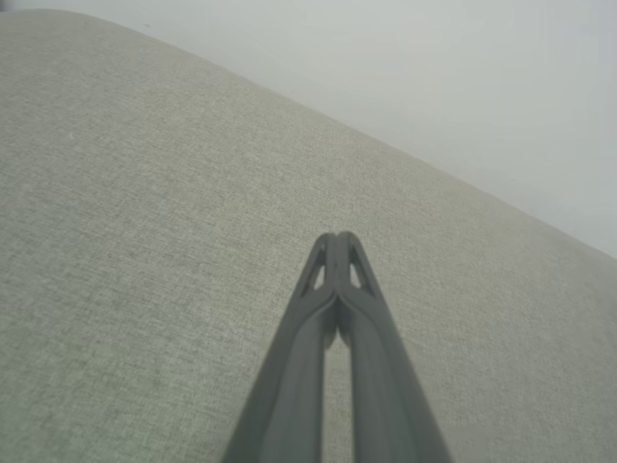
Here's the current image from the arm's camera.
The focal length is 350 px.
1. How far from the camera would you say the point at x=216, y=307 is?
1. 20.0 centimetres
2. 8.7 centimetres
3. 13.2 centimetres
1
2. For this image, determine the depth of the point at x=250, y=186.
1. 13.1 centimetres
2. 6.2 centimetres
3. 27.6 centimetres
3
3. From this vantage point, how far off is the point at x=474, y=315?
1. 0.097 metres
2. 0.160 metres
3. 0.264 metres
3
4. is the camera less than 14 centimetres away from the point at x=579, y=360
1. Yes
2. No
2
